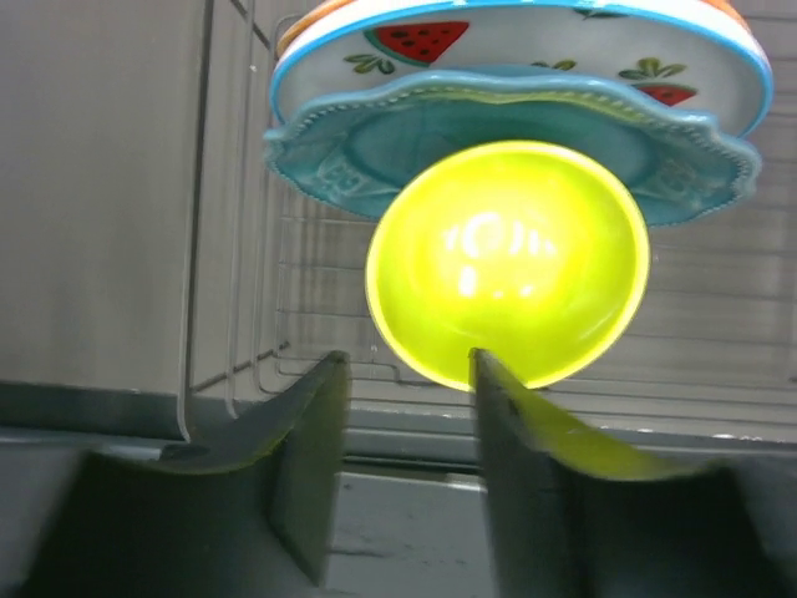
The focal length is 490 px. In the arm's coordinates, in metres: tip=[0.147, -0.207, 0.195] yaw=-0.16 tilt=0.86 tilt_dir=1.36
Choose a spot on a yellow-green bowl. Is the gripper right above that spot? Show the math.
Yellow-green bowl: pixel (511, 252)
Going straight down, the gripper lands at: (402, 347)
Offset right in the picture: about 0.047 m
Offset up in the picture: about 0.039 m
Picture right, in the arm's axes = (cos(yaw), sin(yaw)) = (cos(-0.16), sin(-0.16)) = (0.987, -0.159)
Picture up, in the arm's axes = (-sin(yaw), cos(yaw)) = (0.159, 0.987)
Move = offset right * picture right + offset up * picture up = 0.047 * (0.987, -0.159) + 0.039 * (0.159, 0.987) = (0.053, 0.031) m
Goal = tip + move = (0.147, -0.207) + (0.053, 0.031) = (0.200, -0.176) m
Distance to move = sqrt(0.053^2 + 0.031^2) = 0.061 m
Lined up (within 0.02 m)? 0.061 >= 0.02, so no
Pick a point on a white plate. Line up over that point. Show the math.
White plate: pixel (679, 50)
Going straight down, the gripper lands at: (402, 347)
Offset right in the picture: about 0.086 m
Offset up in the picture: about 0.097 m
Picture right, in the arm's axes = (cos(yaw), sin(yaw)) = (cos(-0.16), sin(-0.16)) = (0.987, -0.159)
Picture up, in the arm's axes = (-sin(yaw), cos(yaw)) = (0.159, 0.987)
Move = offset right * picture right + offset up * picture up = 0.086 * (0.987, -0.159) + 0.097 * (0.159, 0.987) = (0.100, 0.082) m
Goal = tip + move = (0.147, -0.207) + (0.100, 0.082) = (0.247, -0.125) m
Distance to move = sqrt(0.100^2 + 0.082^2) = 0.129 m
Lined up before the move (within 0.02 m)? 0.129 >= 0.02, so no
